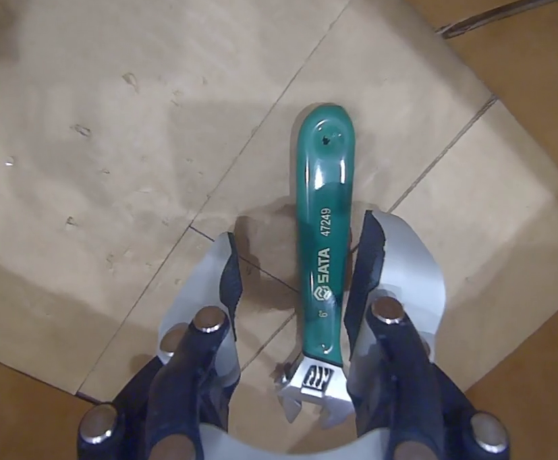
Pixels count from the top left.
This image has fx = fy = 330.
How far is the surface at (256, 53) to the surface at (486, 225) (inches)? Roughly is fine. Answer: approximately 5 inches
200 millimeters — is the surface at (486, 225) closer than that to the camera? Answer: yes
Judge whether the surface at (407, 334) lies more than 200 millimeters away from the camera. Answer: no
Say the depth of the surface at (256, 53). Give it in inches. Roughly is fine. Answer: approximately 5 inches
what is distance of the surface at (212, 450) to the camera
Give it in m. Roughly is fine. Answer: approximately 0.06 meters
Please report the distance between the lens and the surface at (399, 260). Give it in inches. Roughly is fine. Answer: approximately 4 inches
